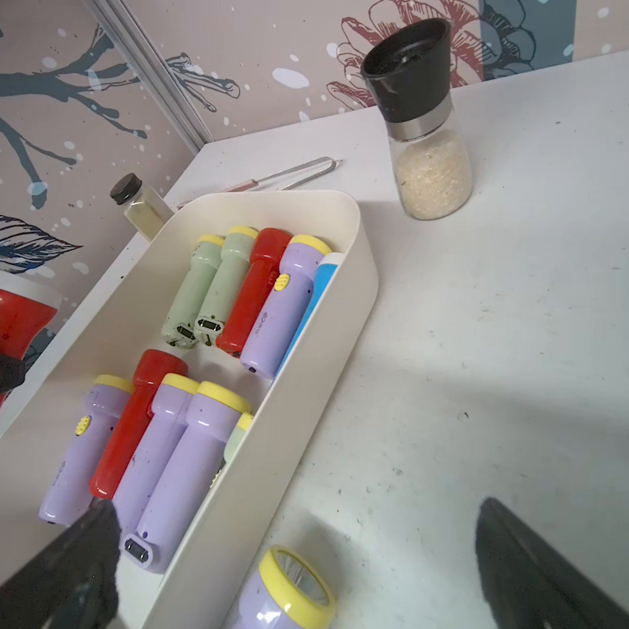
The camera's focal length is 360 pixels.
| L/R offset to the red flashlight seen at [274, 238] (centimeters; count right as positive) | -2.5 |
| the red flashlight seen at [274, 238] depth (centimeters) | 34.6 |
